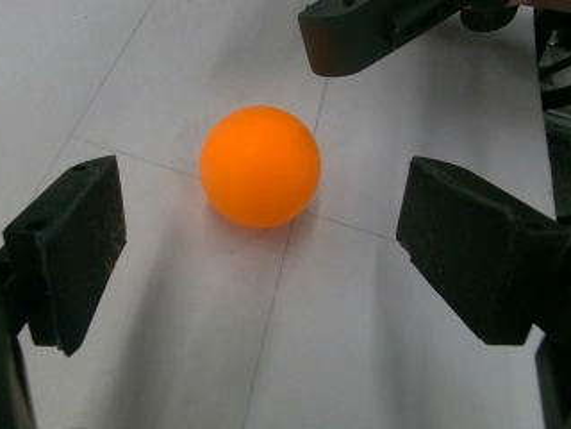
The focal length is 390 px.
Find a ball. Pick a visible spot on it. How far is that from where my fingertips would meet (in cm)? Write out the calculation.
Where the fingertips would meet: at (254, 198), depth ≈ 10.8 cm
Ball: at (261, 165), depth ≈ 11.4 cm
Forward = object depth − fingertip depth = 11.4 − 10.8 = 0.6 cm
Right of the fingertips ≈ 0.2 cm
Down from the fingertips ≈ -1.0 cm
Distance = √(forward² + right² + down²) = √(0.6² + 0.2² + (-1.0)²) = 1.2 cm
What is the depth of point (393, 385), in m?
0.125
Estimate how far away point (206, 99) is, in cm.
16.8
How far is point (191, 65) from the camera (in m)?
0.176
